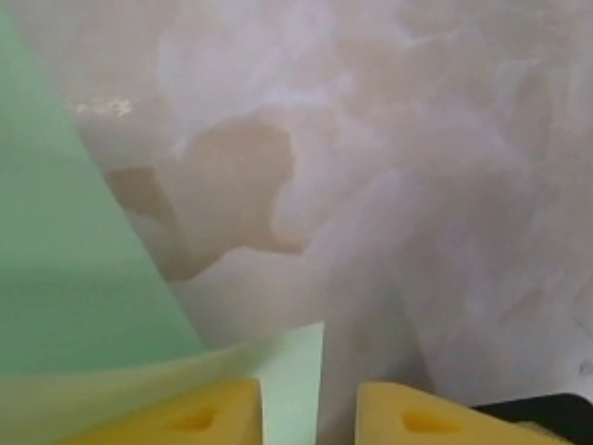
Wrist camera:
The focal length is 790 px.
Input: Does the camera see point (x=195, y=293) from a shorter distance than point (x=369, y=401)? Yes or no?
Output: no
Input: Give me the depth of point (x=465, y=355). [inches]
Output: 7.9 inches
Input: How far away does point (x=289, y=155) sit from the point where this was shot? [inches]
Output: 5.9 inches
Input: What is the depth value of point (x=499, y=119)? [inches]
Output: 7.8 inches
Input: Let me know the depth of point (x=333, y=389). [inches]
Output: 6.6 inches
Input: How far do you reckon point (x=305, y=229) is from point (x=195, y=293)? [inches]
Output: 1.1 inches
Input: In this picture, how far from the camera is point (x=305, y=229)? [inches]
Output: 6.1 inches
